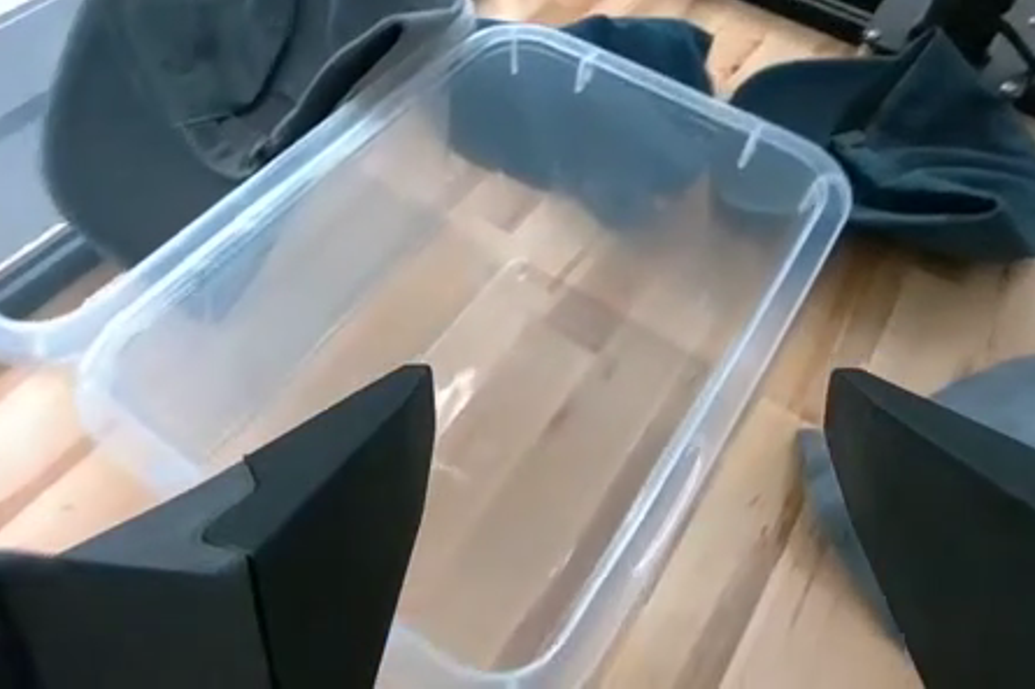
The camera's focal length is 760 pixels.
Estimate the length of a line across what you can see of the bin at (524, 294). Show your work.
Real size ≈ 20.2 cm
Edges: (229, 198), (704, 481)
Apparent size = √((704 − 229)² + (481 − 198)²) = 553 px
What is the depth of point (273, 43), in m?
0.400
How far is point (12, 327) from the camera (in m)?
0.244
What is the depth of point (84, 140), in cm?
37.3
